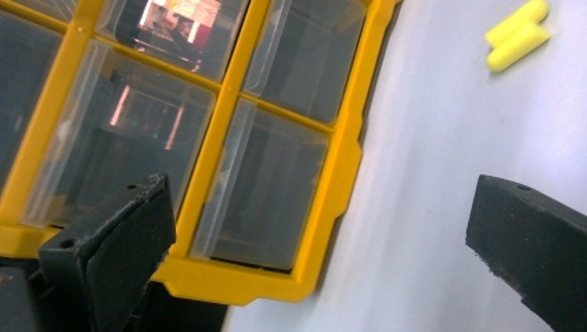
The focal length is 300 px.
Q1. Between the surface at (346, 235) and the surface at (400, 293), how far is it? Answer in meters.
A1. Estimated: 0.070m.

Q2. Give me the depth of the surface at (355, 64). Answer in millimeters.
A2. Estimated at 253mm.

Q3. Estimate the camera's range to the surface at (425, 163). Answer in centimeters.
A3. The camera is 18.4cm from the surface at (425, 163).

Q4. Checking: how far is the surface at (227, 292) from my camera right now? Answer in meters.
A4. Somewhere near 0.210m.

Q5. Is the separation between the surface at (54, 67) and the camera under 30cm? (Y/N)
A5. Y

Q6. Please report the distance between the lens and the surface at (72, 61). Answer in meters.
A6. Roughly 0.179m from the viewpoint.

